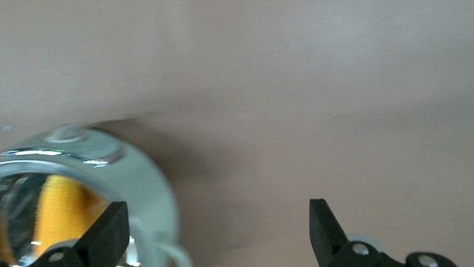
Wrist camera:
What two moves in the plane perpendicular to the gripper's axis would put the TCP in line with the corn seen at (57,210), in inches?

left 7.6 in, down 3.7 in

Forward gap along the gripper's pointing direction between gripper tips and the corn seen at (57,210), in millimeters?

170 mm

